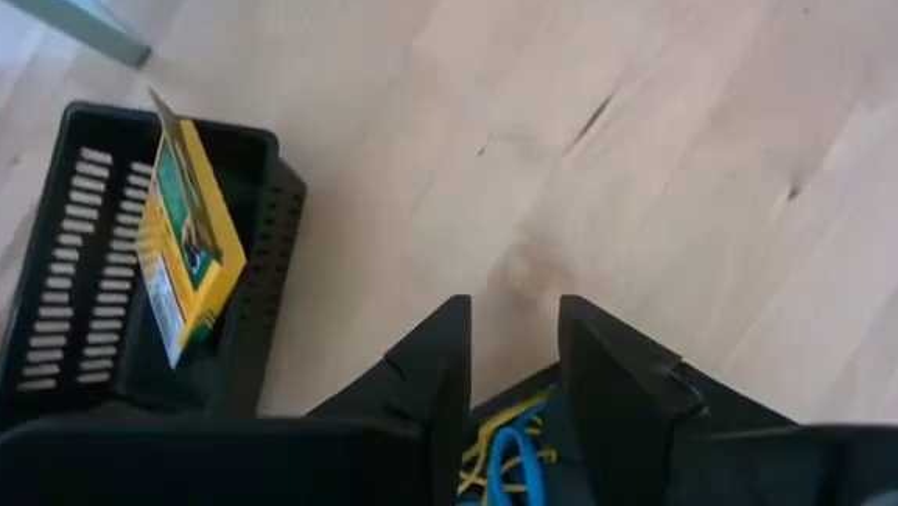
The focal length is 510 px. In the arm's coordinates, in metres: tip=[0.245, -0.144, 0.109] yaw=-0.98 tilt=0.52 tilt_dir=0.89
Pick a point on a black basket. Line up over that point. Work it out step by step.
Black basket: at (83, 363)
Where the gripper would land: (535, 311)
Error right in the picture ≈ -0.224 m
Error up in the picture ≈ -0.025 m
Picture right, in the arm's axes = (cos(yaw), sin(yaw)) = (cos(-0.98), sin(-0.98)) = (0.557, -0.830)
Picture up, in the arm's axes = (-sin(yaw), cos(yaw)) = (0.830, 0.557)
Move = error right × picture right + error up × picture up = -0.224 × (0.557, -0.830) + (-0.025) × (0.830, 0.557) = (-0.146, 0.172) m
New position = tip + move = (0.245, -0.144) + (-0.146, 0.172) = (0.099, 0.028) m
Distance to move = √((-0.146)² + 0.172²) = 0.226 m
Lined up already (within 0.02 m)? 0.226 ≥ 0.02, so no
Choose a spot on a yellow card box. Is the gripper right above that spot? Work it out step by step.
Yellow card box: at (190, 251)
Where the gripper would land: (535, 311)
Error right in the picture ≈ -0.133 m
Error up in the picture ≈ 0.025 m
Picture right, in the arm's axes = (cos(yaw), sin(yaw)) = (cos(-0.98), sin(-0.98)) = (0.557, -0.830)
Picture up, in the arm's axes = (-sin(yaw), cos(yaw)) = (0.830, 0.557)
Move = error right × picture right + error up × picture up = -0.133 × (0.557, -0.830) + 0.025 × (0.830, 0.557) = (-0.053, 0.124) m
New position = tip + move = (0.245, -0.144) + (-0.053, 0.124) = (0.192, -0.020) m
Distance to move = √((-0.053)² + 0.124²) = 0.135 m
Lined up (within 0.02 m)? 0.135 ≥ 0.02, so no
